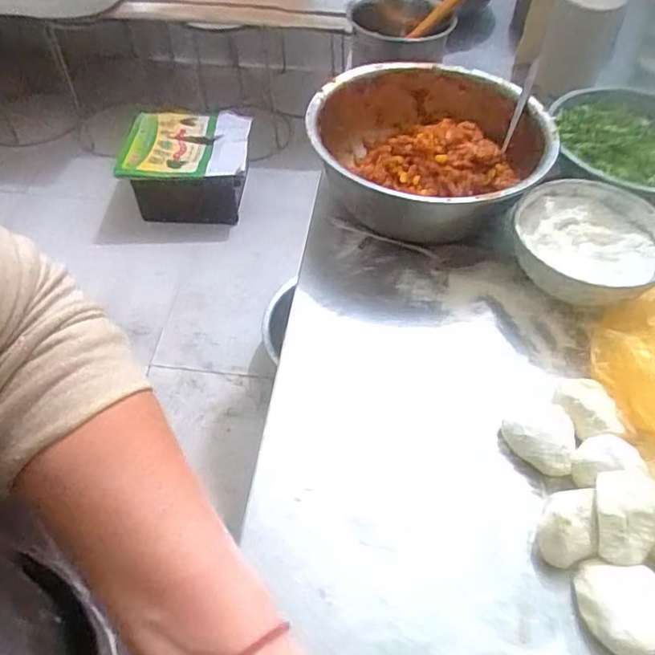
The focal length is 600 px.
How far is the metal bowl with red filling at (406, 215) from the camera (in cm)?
63.6
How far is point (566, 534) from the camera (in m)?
0.40
